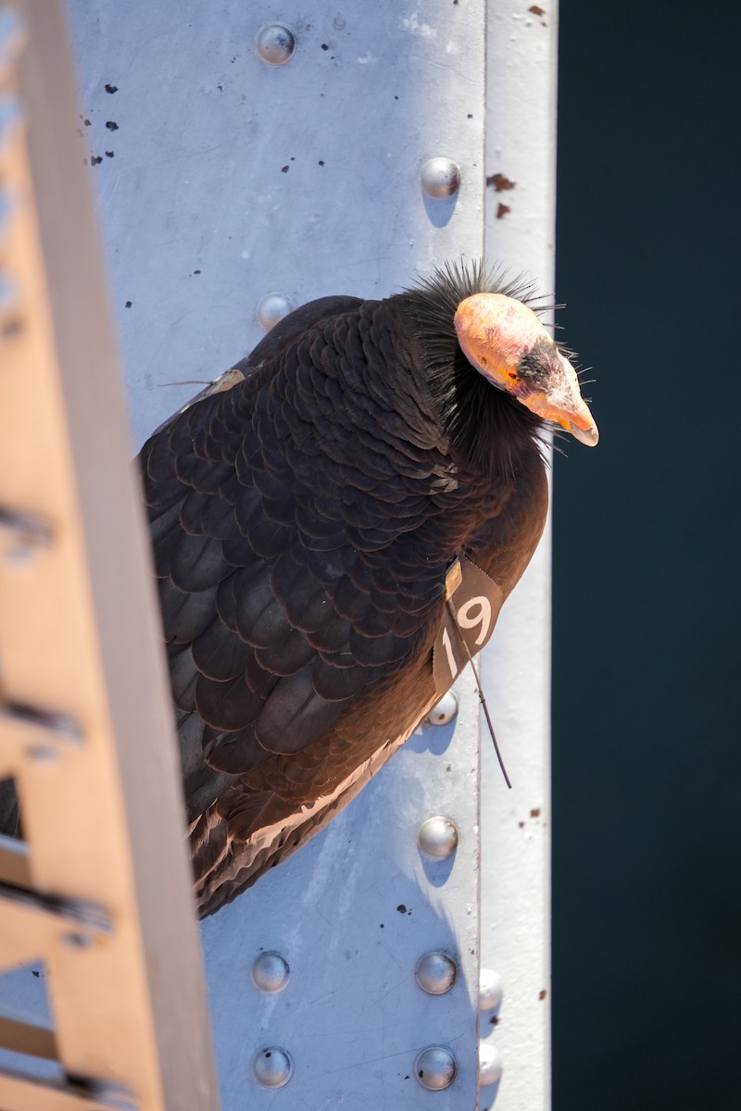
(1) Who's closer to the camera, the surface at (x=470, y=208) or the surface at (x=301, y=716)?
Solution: surface at (x=301, y=716)
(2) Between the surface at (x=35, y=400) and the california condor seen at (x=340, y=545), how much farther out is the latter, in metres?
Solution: 0.61
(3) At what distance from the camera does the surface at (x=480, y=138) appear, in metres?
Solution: 1.59
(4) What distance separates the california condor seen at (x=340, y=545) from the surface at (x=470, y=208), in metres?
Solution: 0.45
